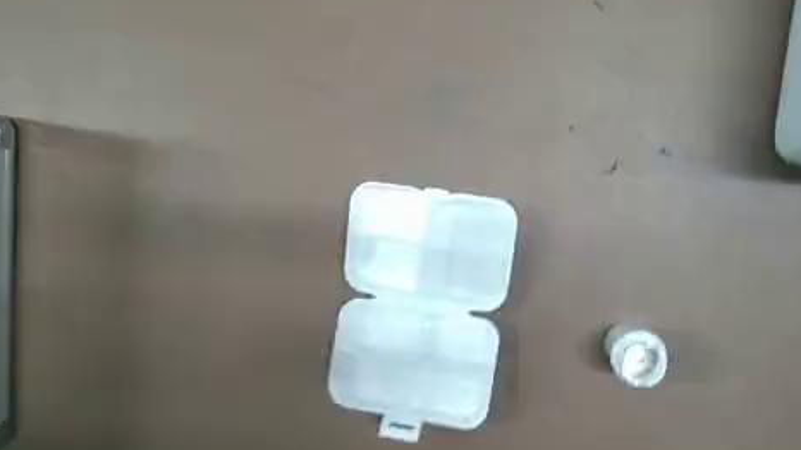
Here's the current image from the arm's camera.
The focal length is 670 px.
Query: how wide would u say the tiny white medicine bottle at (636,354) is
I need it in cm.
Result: 3.8
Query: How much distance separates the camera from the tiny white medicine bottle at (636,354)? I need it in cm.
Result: 40.4
